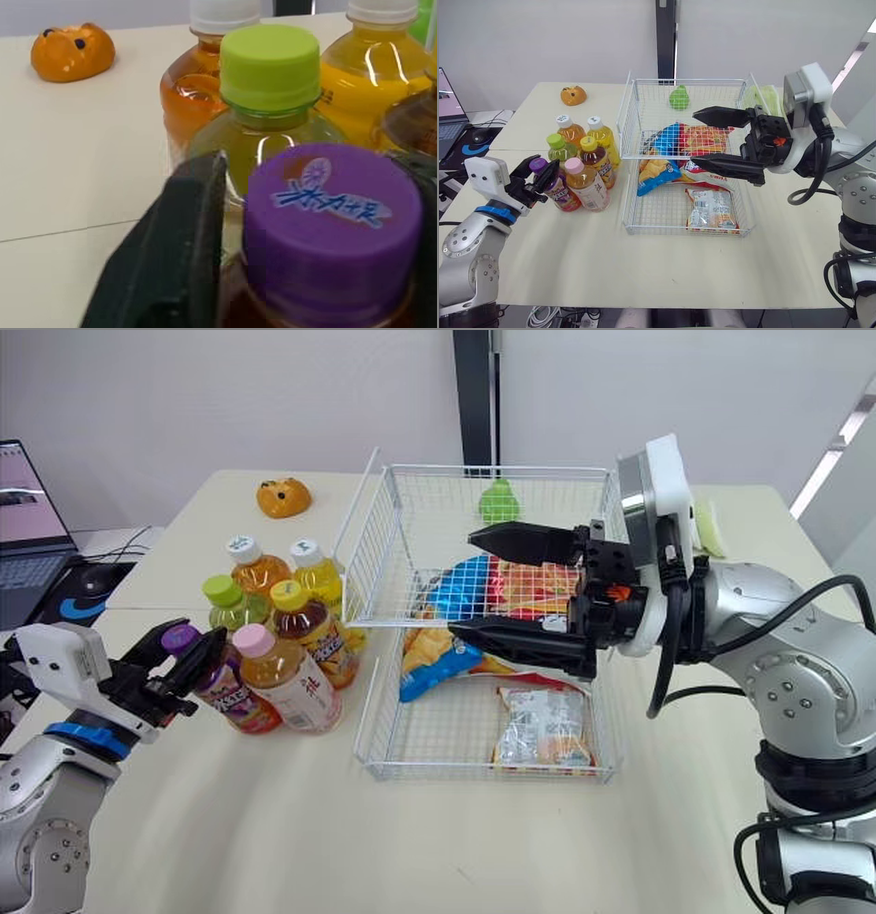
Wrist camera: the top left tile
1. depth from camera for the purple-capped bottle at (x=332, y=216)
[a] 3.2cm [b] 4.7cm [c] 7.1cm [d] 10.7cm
c
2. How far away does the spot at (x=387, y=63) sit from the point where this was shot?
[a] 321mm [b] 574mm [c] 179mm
c
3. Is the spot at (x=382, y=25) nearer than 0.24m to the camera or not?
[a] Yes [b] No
a
